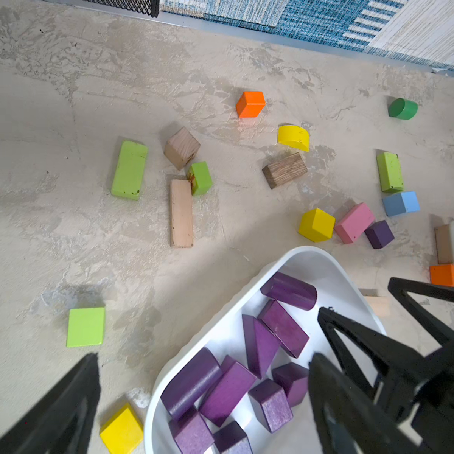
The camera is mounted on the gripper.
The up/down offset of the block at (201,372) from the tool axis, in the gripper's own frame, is 141 millimeters down.
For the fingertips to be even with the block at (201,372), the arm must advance 91 millimeters.
